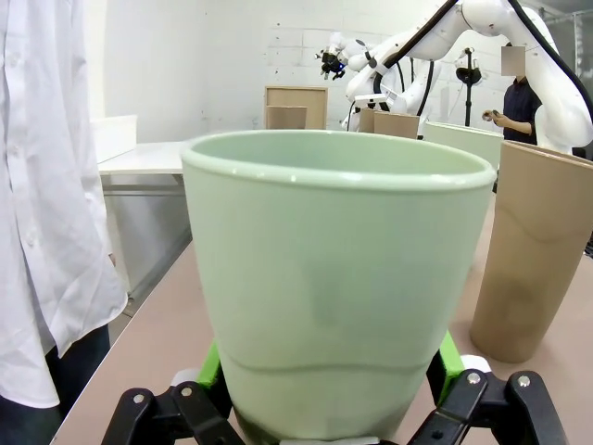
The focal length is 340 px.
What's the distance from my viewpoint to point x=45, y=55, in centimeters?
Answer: About 28.0 cm.
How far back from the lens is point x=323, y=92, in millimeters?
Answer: It's about 1988 mm away.
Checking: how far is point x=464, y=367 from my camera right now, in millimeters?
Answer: I'd say 95 mm.
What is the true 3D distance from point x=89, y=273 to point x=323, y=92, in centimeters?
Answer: Around 189.8 cm, point to point.
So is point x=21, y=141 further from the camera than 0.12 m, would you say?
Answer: Yes.
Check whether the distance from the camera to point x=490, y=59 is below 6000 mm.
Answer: Yes.
